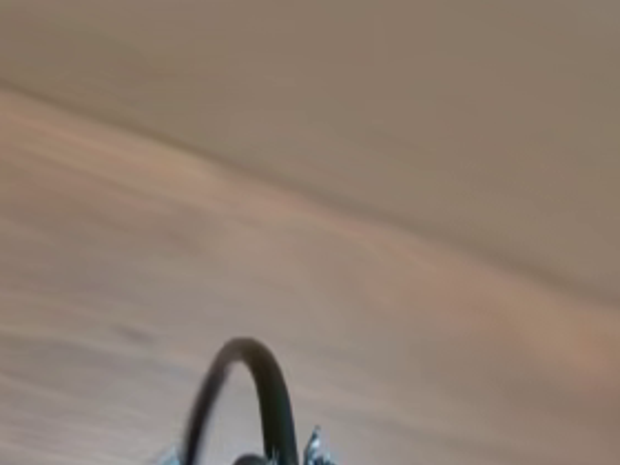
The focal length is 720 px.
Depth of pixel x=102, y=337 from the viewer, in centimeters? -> The camera is 42.1 cm from pixel x=102, y=337.
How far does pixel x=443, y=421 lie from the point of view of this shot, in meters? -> About 0.488 m.
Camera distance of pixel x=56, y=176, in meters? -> That's 0.467 m.
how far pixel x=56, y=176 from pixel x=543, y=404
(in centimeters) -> The distance is about 38.2 cm.
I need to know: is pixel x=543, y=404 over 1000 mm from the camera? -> No.
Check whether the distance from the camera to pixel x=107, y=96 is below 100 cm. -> Yes.
